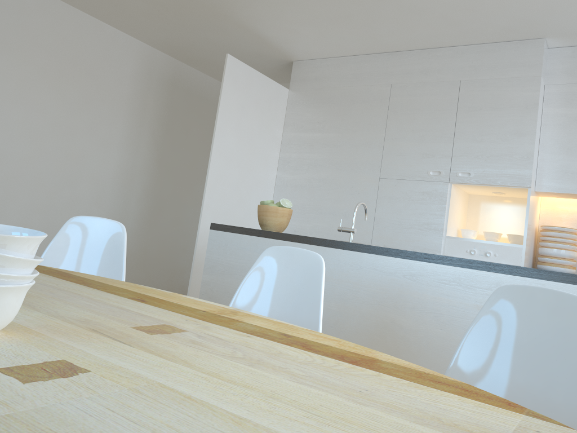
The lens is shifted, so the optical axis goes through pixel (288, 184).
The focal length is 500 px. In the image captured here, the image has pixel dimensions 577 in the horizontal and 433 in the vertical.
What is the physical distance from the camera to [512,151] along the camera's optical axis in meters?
3.79

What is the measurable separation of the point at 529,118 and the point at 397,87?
3.68 feet

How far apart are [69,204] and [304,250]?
11.6 ft

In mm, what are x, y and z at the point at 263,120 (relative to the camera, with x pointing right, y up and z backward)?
(-238, 612, -4728)

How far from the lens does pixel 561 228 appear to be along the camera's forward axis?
3796 mm

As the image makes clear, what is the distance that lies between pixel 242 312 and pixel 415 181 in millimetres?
3144

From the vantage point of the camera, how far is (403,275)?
225 cm

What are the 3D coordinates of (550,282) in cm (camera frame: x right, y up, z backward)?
(101, -38, -193)

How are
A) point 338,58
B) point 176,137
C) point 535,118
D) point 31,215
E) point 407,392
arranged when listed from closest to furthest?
point 407,392 → point 535,118 → point 31,215 → point 338,58 → point 176,137

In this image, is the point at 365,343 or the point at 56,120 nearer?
the point at 365,343

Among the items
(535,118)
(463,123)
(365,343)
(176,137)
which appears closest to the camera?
(365,343)

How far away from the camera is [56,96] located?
444cm

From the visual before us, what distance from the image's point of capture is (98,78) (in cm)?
477

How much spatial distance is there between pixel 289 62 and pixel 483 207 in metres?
2.37

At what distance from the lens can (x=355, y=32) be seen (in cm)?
420

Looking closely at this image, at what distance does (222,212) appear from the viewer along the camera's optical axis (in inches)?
170

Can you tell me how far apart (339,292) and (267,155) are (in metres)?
2.58

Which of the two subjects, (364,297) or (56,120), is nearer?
(364,297)

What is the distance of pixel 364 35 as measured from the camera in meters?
4.23

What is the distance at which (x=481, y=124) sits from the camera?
3949 mm

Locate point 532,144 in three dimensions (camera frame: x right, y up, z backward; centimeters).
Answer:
(182, 31, -372)

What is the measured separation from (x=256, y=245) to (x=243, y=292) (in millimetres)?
936

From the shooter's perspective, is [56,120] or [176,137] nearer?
[56,120]
